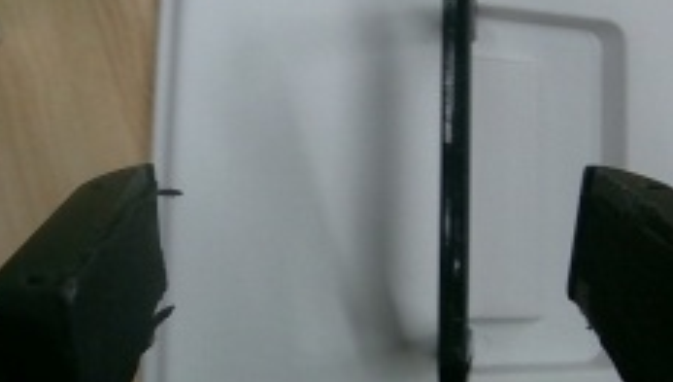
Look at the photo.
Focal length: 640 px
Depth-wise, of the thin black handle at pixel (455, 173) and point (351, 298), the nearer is the thin black handle at pixel (455, 173).
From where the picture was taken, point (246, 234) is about 0.173 meters away.
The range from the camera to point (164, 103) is 0.175 meters.
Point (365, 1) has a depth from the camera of 0.184 meters.
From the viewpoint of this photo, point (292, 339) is 0.175 meters away.
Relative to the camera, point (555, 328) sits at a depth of 0.200 meters.
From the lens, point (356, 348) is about 0.180 meters away.
